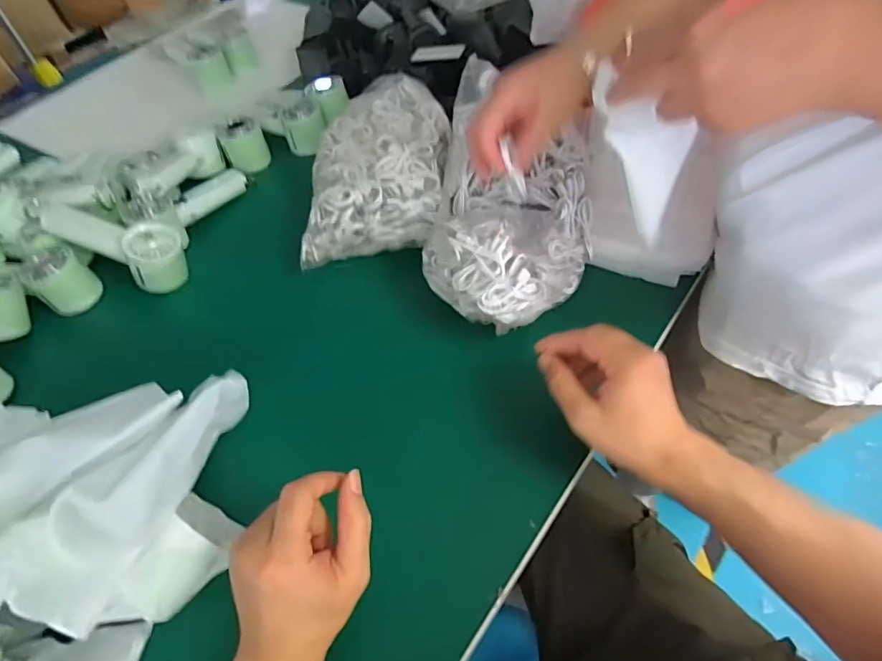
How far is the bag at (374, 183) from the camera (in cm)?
66.9
